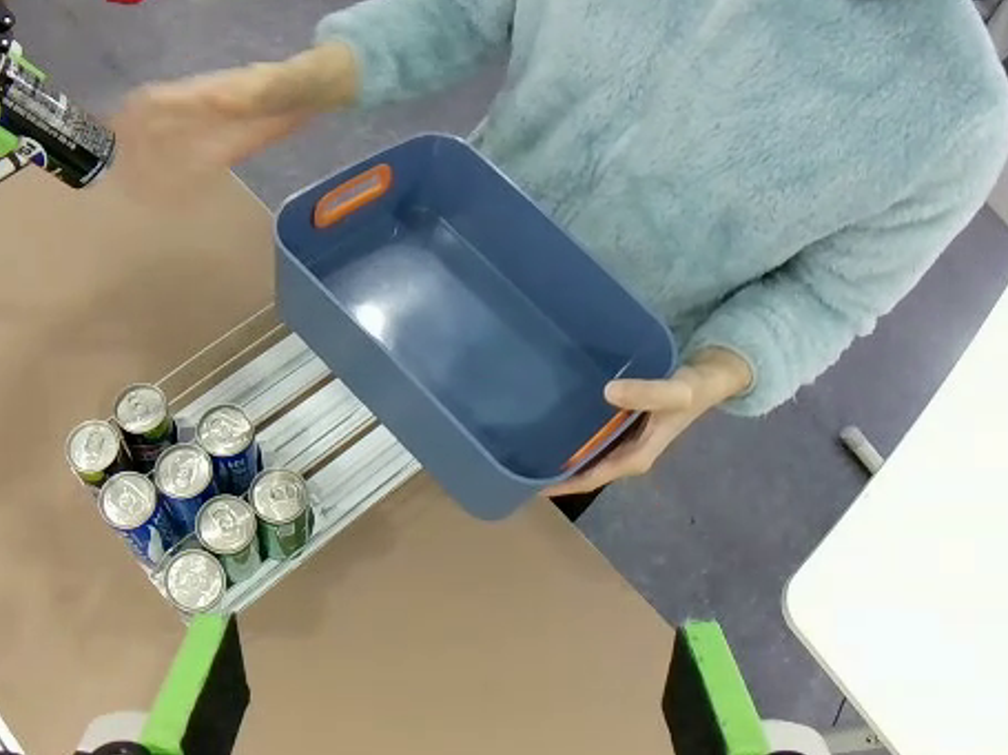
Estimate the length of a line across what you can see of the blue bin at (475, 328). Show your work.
Actual size ≈ 29.3 cm
Edges: (334, 178), (598, 452)
Size in pixels = √((598 - 334)² + (452 - 178)²) = 380 px
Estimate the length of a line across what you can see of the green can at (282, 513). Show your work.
Actual size ≈ 4.8 cm
Edges: (257, 520), (311, 507)
Size in pixels = √((311 - 257)² + (520 - 507)²) = 56 px
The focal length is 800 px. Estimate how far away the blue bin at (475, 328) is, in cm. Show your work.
Distance = focal length × actual size / size in pixels = 800 × 29.3 / 380 = 61.7 cm
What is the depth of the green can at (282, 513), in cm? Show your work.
Distance = focal length × actual size / size in pixels = 800 × 4.8 / 56 = 68.6 cm
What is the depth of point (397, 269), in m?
0.679
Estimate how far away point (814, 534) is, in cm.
189.7
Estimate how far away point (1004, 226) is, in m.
2.620
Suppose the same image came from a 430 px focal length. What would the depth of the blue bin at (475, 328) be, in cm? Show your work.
Distance = focal length × actual size / size in pixels = 430 × 29.3 / 380 = 33.2 cm
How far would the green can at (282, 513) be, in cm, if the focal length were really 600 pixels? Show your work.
Distance = focal length × actual size / size in pixels = 600 × 4.8 / 56 = 51.4 cm
